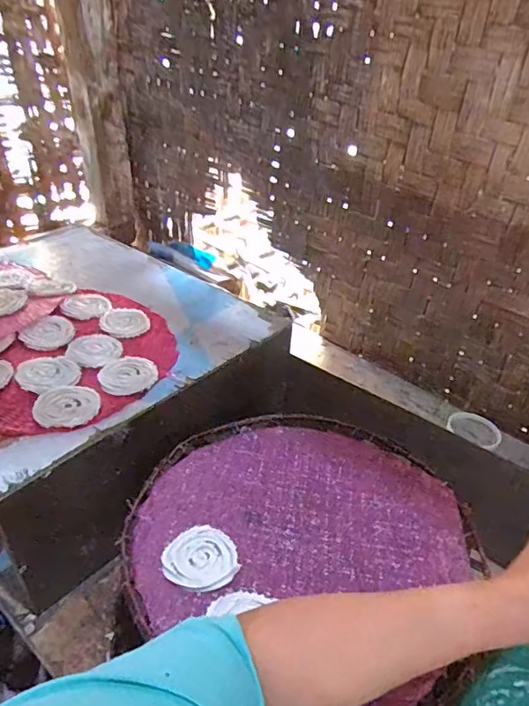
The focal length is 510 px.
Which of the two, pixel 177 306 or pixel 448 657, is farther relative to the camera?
pixel 177 306

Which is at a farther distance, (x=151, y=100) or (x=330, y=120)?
(x=151, y=100)

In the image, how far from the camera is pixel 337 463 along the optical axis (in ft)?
2.11

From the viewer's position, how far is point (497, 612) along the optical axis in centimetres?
30.4

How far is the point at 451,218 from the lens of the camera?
805 millimetres

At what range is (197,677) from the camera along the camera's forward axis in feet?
0.90

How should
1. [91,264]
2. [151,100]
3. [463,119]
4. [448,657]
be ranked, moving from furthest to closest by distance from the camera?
[151,100]
[91,264]
[463,119]
[448,657]

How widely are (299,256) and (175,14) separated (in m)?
0.51

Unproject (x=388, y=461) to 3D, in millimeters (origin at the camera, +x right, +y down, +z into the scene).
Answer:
(158, 141, 648)

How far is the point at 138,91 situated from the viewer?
1.23 m

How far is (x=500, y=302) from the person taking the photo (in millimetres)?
804

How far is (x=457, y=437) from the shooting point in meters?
0.82

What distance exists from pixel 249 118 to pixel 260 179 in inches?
4.39

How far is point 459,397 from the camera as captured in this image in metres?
0.93

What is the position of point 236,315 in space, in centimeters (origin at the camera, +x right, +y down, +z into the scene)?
(-4.7, -5.7, 85.7)

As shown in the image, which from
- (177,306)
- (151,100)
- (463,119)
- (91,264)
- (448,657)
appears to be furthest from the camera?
(151,100)

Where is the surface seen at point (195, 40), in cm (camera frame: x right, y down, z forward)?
(-13.4, -58.9, 103.7)

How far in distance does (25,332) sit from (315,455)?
47.0 cm

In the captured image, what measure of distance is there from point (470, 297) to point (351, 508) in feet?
1.42

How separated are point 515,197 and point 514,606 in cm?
59.2

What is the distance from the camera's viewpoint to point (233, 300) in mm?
915

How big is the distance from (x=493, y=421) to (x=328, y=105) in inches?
23.86
